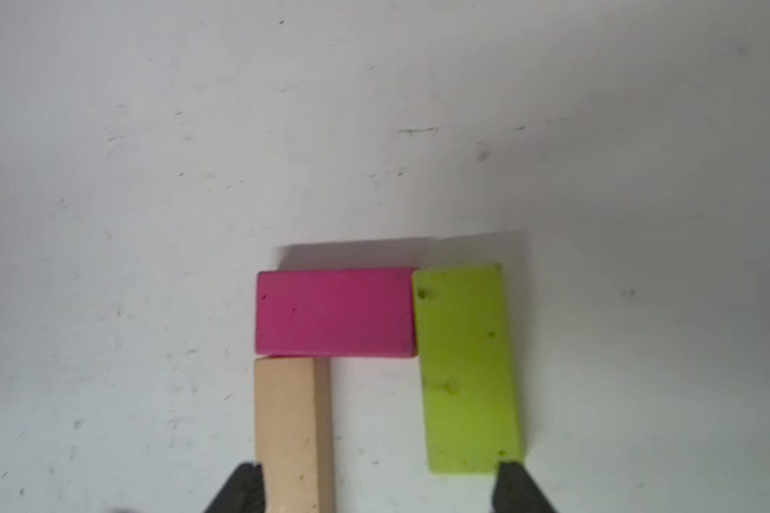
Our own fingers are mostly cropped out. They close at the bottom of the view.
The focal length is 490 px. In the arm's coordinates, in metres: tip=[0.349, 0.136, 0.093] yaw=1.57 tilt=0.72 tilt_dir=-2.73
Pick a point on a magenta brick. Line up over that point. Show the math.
Magenta brick: pixel (333, 311)
Going straight down, the gripper lands at: (449, 420)
Error right in the picture ≈ -0.040 m
Error up in the picture ≈ 0.032 m
Picture right, in the arm's axes = (cos(yaw), sin(yaw)) = (cos(1.57), sin(1.57)) = (0.001, 1.000)
Picture up, in the arm's axes = (-sin(yaw), cos(yaw)) = (-1.000, 0.001)
Move = error right * picture right + error up * picture up = -0.040 * (0.001, 1.000) + 0.032 * (-1.000, 0.001) = (-0.032, -0.040) m
Goal = tip + move = (0.349, 0.136) + (-0.032, -0.040) = (0.317, 0.096) m
Distance to move = sqrt((-0.032)^2 + (-0.040)^2) = 0.051 m
Lined up before moving (within 0.02 m)? 0.051 >= 0.02, so no
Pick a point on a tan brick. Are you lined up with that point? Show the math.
Tan brick: pixel (297, 482)
Going straight down, the gripper lands at: (449, 420)
Error right in the picture ≈ -0.053 m
Error up in the picture ≈ -0.022 m
Picture right, in the arm's axes = (cos(yaw), sin(yaw)) = (cos(1.57), sin(1.57)) = (0.001, 1.000)
Picture up, in the arm's axes = (-sin(yaw), cos(yaw)) = (-1.000, 0.001)
Move = error right * picture right + error up * picture up = -0.053 * (0.001, 1.000) + (-0.022) * (-1.000, 0.001) = (0.022, -0.053) m
Goal = tip + move = (0.349, 0.136) + (0.022, -0.053) = (0.371, 0.083) m
Distance to move = sqrt(0.022^2 + (-0.053)^2) = 0.057 m
Lined up (within 0.02 m)? 0.057 >= 0.02, so no
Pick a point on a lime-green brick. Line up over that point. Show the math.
Lime-green brick: pixel (471, 369)
Going straight down, the gripper lands at: (449, 420)
Error right in the picture ≈ 0.008 m
Error up in the picture ≈ 0.015 m
Picture right, in the arm's axes = (cos(yaw), sin(yaw)) = (cos(1.57), sin(1.57)) = (0.001, 1.000)
Picture up, in the arm's axes = (-sin(yaw), cos(yaw)) = (-1.000, 0.001)
Move = error right * picture right + error up * picture up = 0.008 * (0.001, 1.000) + 0.015 * (-1.000, 0.001) = (-0.015, 0.008) m
Goal = tip + move = (0.349, 0.136) + (-0.015, 0.008) = (0.334, 0.144) m
Distance to move = sqrt((-0.015)^2 + 0.008^2) = 0.017 m
Lined up before moving (within 0.02 m)? 0.017 < 0.02, so yes
